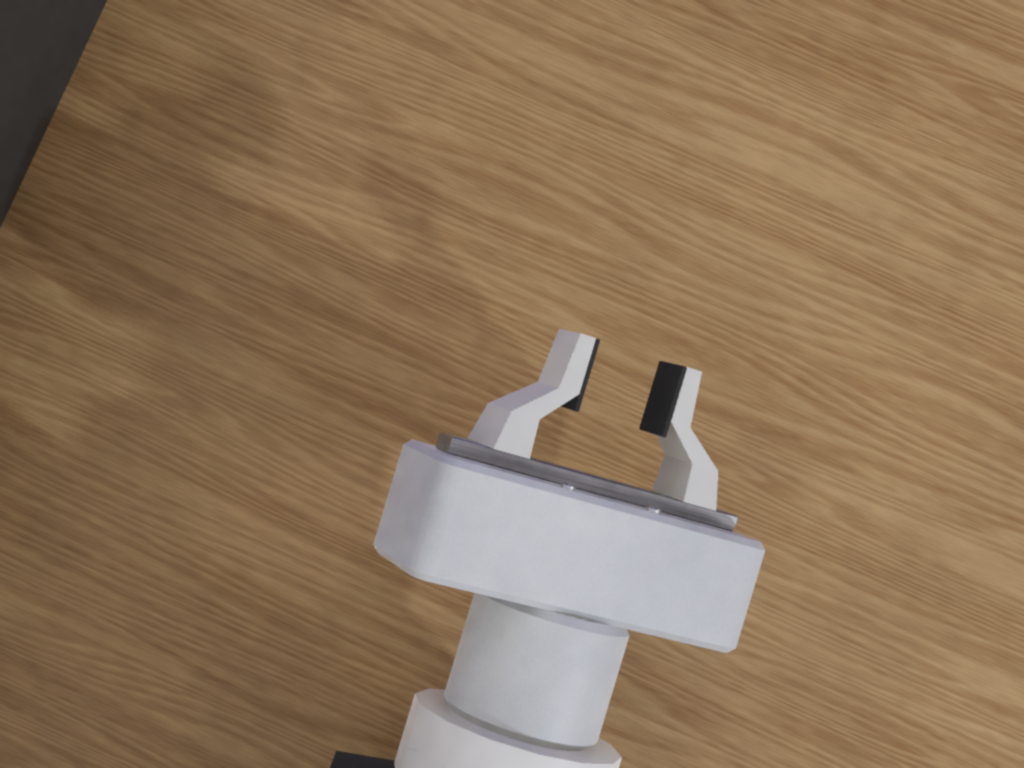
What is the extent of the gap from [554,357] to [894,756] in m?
0.229

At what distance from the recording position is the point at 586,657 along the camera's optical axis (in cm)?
57.0

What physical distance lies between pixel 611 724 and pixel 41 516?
244mm

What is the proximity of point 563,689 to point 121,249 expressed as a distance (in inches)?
10.51

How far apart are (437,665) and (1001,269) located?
0.919ft

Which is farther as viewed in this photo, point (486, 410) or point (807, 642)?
point (807, 642)

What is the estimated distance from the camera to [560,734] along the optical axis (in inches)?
22.42

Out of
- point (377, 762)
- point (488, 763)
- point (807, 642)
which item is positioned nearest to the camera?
point (488, 763)

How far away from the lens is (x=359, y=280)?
27.18 inches

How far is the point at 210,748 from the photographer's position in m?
0.677

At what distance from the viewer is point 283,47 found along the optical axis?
697 millimetres

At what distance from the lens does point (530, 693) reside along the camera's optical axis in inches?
22.29

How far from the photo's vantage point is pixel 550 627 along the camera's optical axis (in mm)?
566

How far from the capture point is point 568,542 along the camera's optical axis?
56.7 cm

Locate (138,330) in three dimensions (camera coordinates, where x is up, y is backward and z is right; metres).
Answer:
(0.022, -0.689, -0.152)

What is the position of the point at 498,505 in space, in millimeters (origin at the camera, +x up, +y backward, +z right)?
(-40, -555, -4)

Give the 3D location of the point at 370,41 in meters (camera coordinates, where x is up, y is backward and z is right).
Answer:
(0.141, -0.698, -0.058)

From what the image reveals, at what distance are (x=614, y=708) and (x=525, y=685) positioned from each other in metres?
0.121

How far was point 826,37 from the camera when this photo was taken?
69.8cm

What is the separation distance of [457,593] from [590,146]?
0.190 meters

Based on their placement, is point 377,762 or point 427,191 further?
point 427,191

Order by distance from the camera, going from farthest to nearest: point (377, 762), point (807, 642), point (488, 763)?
point (807, 642) > point (377, 762) > point (488, 763)
